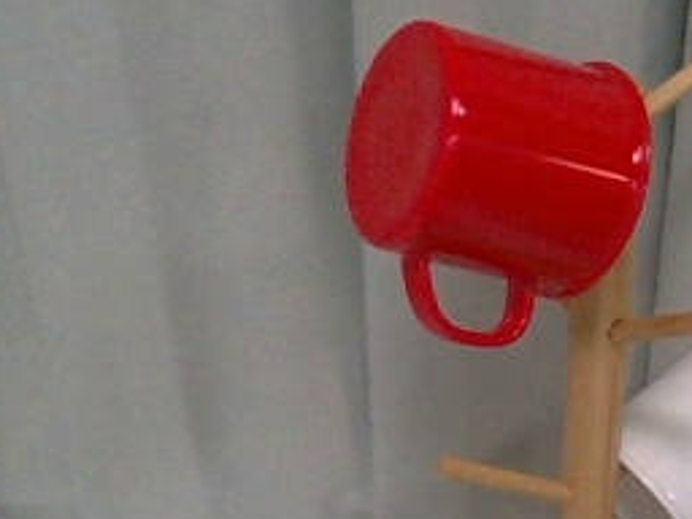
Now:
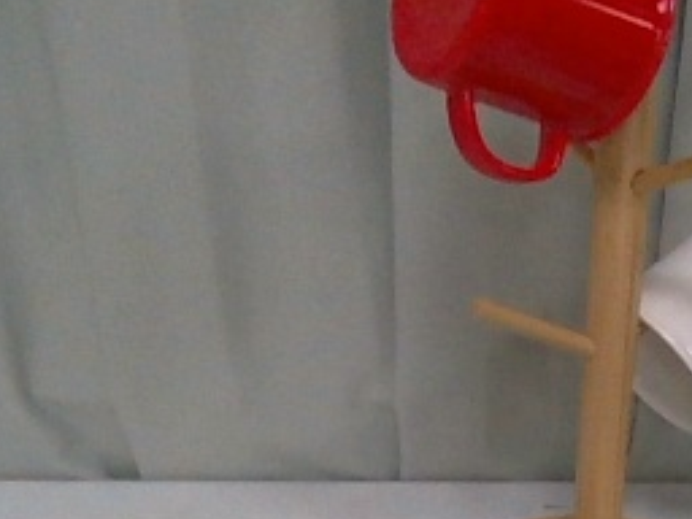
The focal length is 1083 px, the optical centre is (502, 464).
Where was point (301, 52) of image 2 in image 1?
[266, 169]
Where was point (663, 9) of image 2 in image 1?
[638, 159]
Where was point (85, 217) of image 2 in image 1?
[43, 333]
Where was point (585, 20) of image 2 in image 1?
[550, 182]
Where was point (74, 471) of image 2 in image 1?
out of view
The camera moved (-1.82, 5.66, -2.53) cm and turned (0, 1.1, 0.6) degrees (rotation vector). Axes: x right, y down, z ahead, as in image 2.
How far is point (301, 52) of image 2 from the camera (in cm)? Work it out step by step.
Match in image 1: (266, 169)
Lens distortion: small
Corrected for the turn = (266, 169) rotated by (0, -1.1, -0.6) degrees = (241, 170)
Parallax in y = 170 - 52 = 118 px
Pixels from centre = 170 - 464 = -294 px
Depth = (focal length * move down - pixels from centre * move ahead) / parallax = (1083 * 5.66 - (-294) * (-2.53)) / 118 = (6129.78 - 743.82) / 118 = 5385.96 / 118 = 45.6 cm
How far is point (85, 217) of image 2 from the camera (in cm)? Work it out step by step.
Match in image 1: (43, 333)
Lens distortion: small
Corrected for the turn = (43, 333) rotated by (0, -1.1, -0.6) degrees = (17, 337)
Parallax in y = 337 - 217 = 120 px
Pixels from centre = 337 - 464 = -127 px
Depth = (focal length * move down - pixels from centre * move ahead) / parallax = (1083 * 5.66 - (-127) * (-2.53)) / 120 = (6129.78 - 321.31) / 120 = 5808.47 / 120 = 48.4 cm
